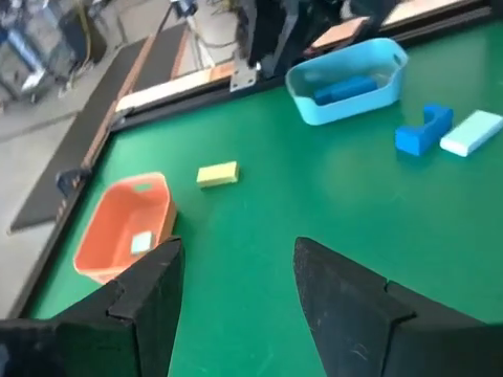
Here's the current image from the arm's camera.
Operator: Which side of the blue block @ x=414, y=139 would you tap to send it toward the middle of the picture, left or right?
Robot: right
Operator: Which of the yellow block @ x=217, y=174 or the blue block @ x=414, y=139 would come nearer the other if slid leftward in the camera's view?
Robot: the blue block
